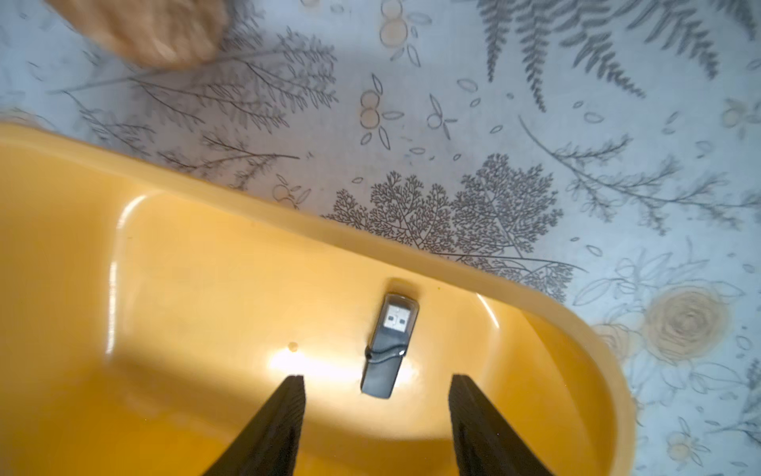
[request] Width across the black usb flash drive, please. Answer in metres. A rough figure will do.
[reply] 0.02 m
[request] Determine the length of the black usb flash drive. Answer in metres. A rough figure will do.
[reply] 0.05 m
